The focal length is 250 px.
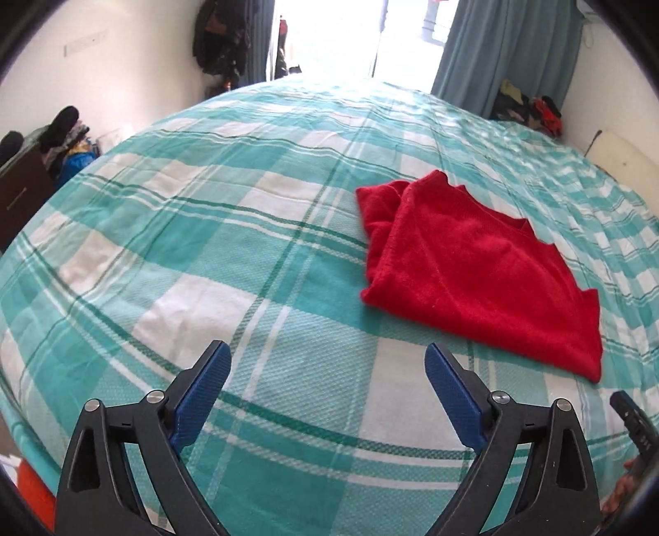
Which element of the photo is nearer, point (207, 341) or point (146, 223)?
point (207, 341)

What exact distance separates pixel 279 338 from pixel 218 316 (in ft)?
0.154

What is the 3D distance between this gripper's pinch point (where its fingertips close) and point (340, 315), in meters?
0.055

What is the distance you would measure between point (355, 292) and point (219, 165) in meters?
0.266

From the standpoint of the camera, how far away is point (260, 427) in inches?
4.83

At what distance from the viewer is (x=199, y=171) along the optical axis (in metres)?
0.305

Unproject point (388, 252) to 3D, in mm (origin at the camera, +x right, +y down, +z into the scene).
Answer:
(50, -16, 203)

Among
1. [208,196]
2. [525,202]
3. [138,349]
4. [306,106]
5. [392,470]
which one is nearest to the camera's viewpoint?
[392,470]

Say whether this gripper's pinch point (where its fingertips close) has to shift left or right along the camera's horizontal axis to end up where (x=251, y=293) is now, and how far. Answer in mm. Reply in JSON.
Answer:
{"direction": "left", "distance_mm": 56}

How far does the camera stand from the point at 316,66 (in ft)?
7.380

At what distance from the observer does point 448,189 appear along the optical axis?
1.020 feet

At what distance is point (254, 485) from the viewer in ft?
0.326

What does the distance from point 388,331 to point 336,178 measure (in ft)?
0.693

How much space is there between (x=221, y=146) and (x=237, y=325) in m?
0.322

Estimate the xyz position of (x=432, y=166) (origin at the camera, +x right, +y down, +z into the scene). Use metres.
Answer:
(0.187, -0.186, 0.393)

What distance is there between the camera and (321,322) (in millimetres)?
177

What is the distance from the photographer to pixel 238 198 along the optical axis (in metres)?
0.269

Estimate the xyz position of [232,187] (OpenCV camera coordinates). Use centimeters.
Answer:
(-11.3, -10.3, 28.2)

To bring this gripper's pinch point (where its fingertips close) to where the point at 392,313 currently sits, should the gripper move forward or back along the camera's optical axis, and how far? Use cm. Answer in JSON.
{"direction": "forward", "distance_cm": 5.3}

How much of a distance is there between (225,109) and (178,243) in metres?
0.467

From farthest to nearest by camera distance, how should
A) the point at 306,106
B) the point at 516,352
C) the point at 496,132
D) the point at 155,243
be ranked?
the point at 496,132 → the point at 306,106 → the point at 155,243 → the point at 516,352

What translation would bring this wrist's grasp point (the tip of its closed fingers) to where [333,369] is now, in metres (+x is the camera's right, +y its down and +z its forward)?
(0.005, 0.027, 0.023)

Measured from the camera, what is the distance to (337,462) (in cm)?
11.5

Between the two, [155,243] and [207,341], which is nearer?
[207,341]

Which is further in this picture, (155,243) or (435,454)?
(155,243)

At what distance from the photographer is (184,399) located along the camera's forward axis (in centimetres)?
6.6

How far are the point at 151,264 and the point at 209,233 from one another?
66mm
